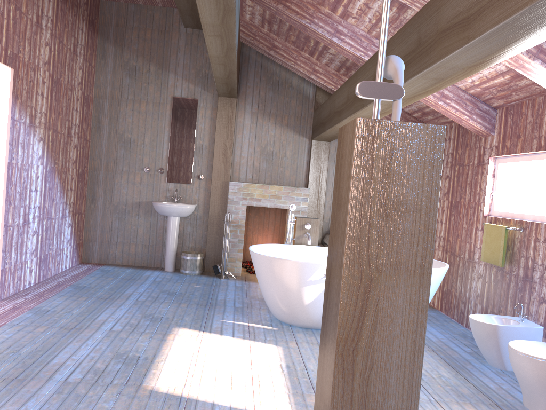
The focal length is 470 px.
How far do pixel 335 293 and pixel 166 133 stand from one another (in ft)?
18.5

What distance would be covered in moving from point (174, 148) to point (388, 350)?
5.68m

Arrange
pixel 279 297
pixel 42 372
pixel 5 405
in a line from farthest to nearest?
pixel 279 297, pixel 42 372, pixel 5 405

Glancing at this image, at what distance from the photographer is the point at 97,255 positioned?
6642 millimetres

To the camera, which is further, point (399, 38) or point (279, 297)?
point (279, 297)

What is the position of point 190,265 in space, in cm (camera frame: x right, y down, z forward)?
(-110, 80, 633)

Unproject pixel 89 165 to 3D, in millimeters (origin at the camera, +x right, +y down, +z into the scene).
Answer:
(-2557, -553, 6581)

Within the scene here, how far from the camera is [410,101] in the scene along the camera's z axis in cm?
345

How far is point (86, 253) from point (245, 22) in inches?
150

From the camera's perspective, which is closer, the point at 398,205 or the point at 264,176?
the point at 398,205

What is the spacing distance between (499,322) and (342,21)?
3023 mm

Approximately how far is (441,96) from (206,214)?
11.7 feet

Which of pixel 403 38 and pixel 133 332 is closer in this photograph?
pixel 403 38

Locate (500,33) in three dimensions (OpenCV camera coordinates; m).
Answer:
(0.94, -0.71, 1.96)

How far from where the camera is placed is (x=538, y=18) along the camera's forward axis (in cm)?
178

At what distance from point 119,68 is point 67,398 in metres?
5.02

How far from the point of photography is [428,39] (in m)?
2.60

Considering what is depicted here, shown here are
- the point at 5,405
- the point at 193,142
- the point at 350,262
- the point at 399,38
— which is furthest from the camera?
the point at 193,142

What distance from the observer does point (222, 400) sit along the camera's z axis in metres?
2.77

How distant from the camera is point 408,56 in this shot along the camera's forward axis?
2.92 m

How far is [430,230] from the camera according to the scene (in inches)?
52.7

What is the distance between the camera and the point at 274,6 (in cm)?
448

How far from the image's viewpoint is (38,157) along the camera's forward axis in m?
5.00
